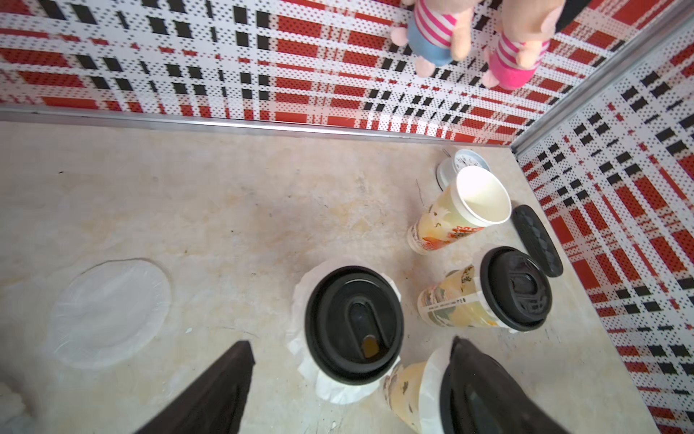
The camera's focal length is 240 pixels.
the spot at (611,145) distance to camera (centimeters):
57.2
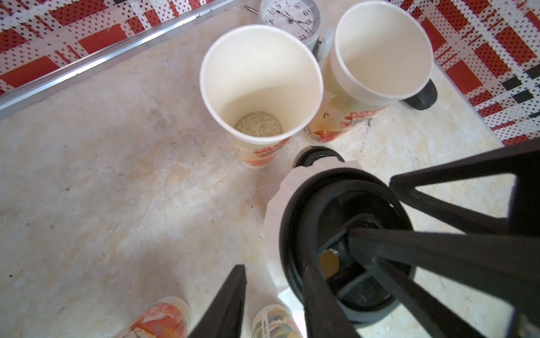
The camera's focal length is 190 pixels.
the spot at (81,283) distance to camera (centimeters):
24.1
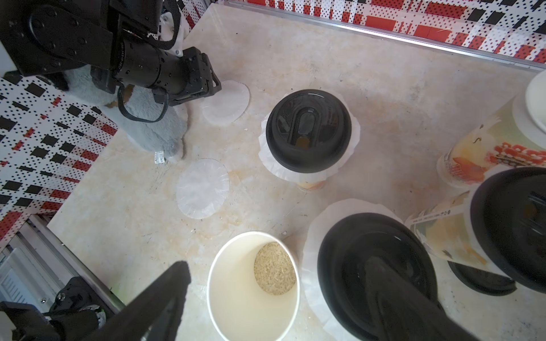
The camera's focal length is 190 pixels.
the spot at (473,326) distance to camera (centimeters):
26.4
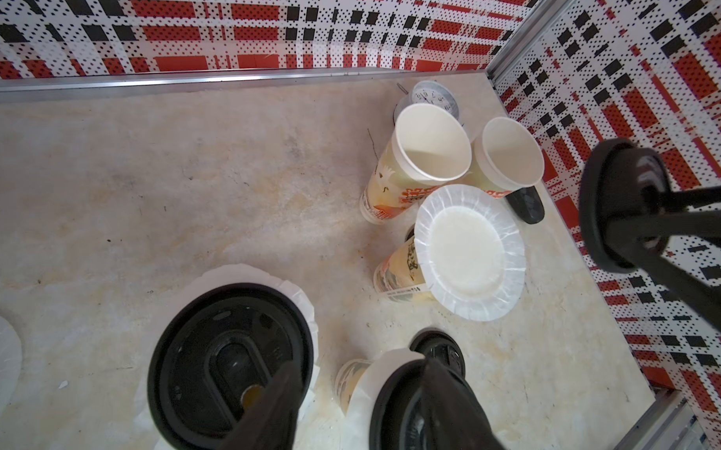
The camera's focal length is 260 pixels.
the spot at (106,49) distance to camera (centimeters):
36.3
